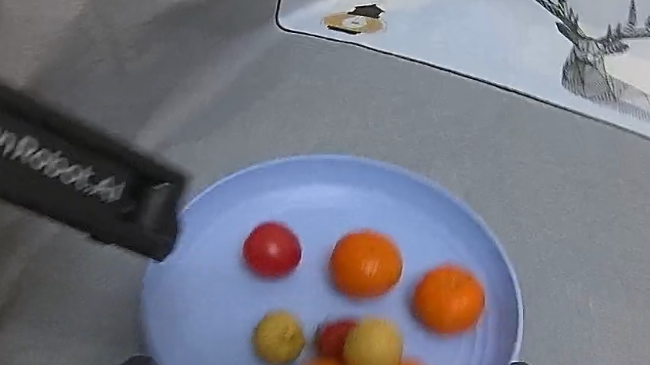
Determine the physical width of the red cherry tomato at (270, 248). I need it in mm. Not visible? Then just say None. Approximately 31 mm.
